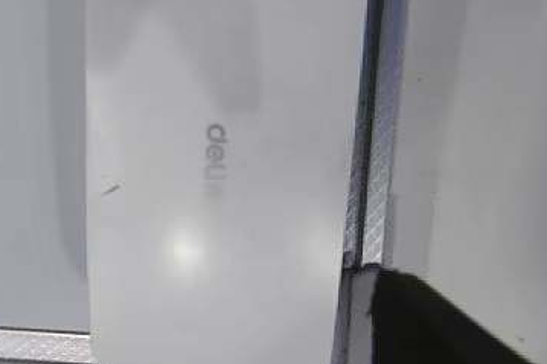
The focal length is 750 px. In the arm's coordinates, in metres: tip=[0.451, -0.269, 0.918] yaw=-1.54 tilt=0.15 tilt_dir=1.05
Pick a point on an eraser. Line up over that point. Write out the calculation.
Eraser: at (224, 124)
Going straight down, the gripper lands at: (196, 189)
Offset right in the image ≈ 0.005 m
Offset up in the image ≈ 0.016 m
Image right, in the arm's axes = (cos(yaw), sin(yaw)) = (cos(-1.54), sin(-1.54)) = (0.031, -1.000)
Image up, in the arm's axes = (-sin(yaw), cos(yaw)) = (1.000, 0.031)
Move = offset right × image right + offset up × image up = 0.005 × (0.031, -1.000) + 0.016 × (1.000, 0.031) = (0.016, -0.005) m
Goal = tip + move = (0.451, -0.269) + (0.016, -0.005) = (0.467, -0.274) m
Length of the move = √(0.016² + (-0.005)²) = 0.017 m
Already lined up (within 0.02 m)? 0.017 < 0.02, so yes
